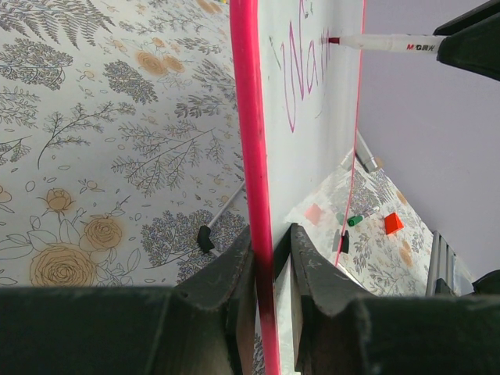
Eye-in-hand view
Q: Judging by the camera image, is 'the gripper is not to the left of the marker @ column 398, row 42' false or true?
A: false
Q: Where, left or right, would the marker @ column 398, row 42 be in a top-bottom flipped copy of the picture?
A: right
